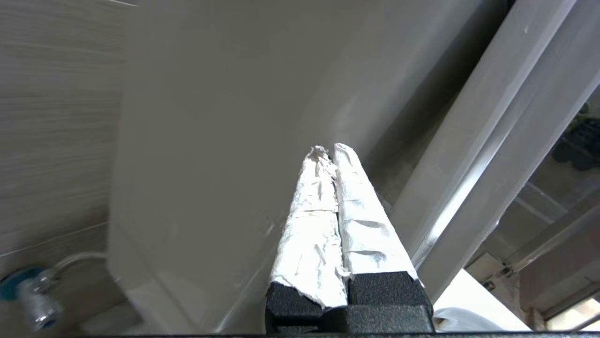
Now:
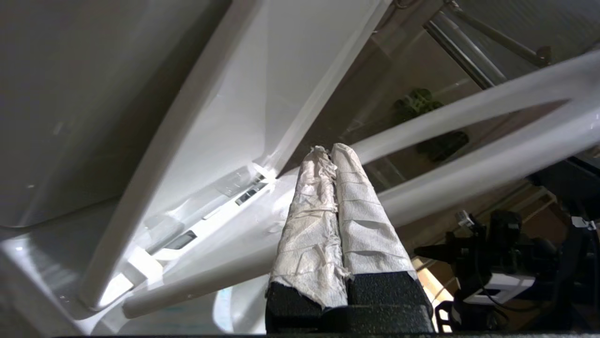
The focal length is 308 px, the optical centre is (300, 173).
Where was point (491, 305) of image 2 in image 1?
out of view
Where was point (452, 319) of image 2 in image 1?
out of view
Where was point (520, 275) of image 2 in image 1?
out of view
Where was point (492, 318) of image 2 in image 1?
out of view
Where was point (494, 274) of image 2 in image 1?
out of view
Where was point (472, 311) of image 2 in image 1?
out of view
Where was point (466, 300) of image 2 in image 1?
out of view
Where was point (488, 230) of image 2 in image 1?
out of view
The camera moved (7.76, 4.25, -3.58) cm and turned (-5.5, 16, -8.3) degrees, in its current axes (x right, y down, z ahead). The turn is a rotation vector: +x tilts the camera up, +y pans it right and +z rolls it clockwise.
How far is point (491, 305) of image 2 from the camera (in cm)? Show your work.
Same point in image 1: out of view, so can't triangulate
Depth: about 61.7 cm
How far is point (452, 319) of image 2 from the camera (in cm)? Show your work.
Same point in image 1: out of view, so can't triangulate
Depth: about 67.9 cm
